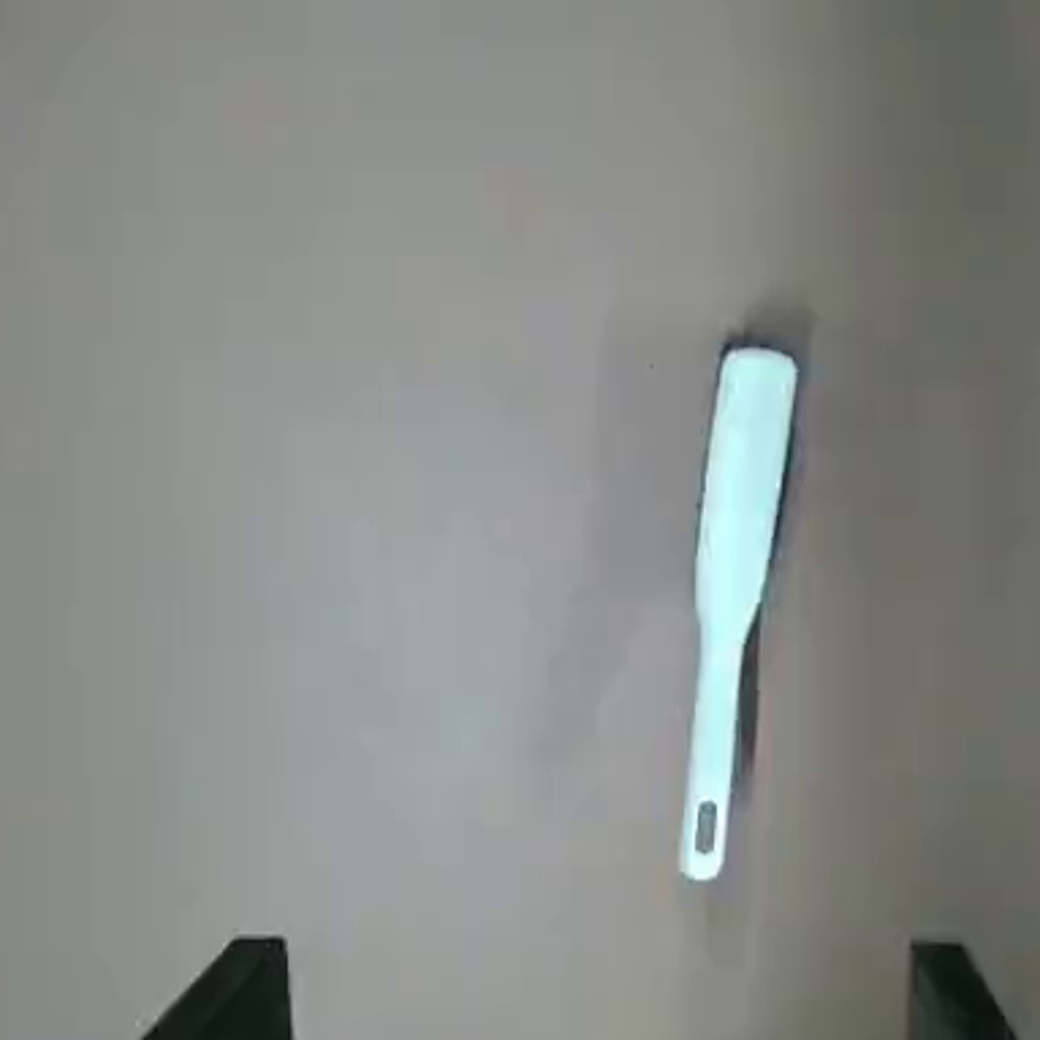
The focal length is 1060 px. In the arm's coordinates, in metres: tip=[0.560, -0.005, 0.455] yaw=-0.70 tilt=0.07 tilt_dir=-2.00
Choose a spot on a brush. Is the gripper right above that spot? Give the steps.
Brush: pixel (756, 378)
Where the gripper would land: (646, 555)
Error right in the picture ≈ 0.056 m
Error up in the picture ≈ 0.095 m
Picture right, in the arm's axes = (cos(yaw), sin(yaw)) = (cos(-0.70), sin(-0.70)) = (0.765, -0.644)
Picture up, in the arm's axes = (-sin(yaw), cos(yaw)) = (0.644, 0.765)
Move = error right * picture right + error up * picture up = 0.056 * (0.765, -0.644) + 0.095 * (0.644, 0.765) = (0.104, 0.037) m
Target = tip + move = (0.560, -0.005) + (0.104, 0.037) = (0.664, 0.032) m
Distance to move = sqrt(0.104^2 + 0.037^2) = 0.110 m
Lined up (within 0.02 m)? 0.110 >= 0.02, so no
